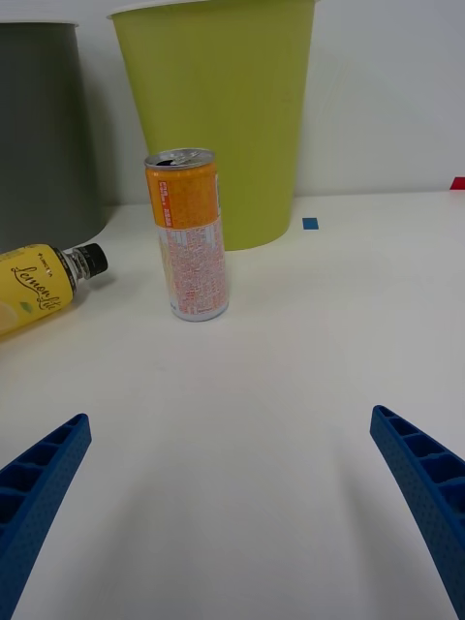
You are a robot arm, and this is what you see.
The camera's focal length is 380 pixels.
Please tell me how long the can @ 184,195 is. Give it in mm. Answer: Around 137 mm long.
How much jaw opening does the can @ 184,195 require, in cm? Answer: 4.9 cm wide.
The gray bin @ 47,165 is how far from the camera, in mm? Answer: That's 424 mm.
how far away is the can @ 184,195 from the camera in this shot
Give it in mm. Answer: Around 264 mm.
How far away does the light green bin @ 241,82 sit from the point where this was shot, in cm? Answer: 33.5 cm, roughly.
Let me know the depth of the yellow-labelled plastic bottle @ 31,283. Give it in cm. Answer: Looks like 31.7 cm.
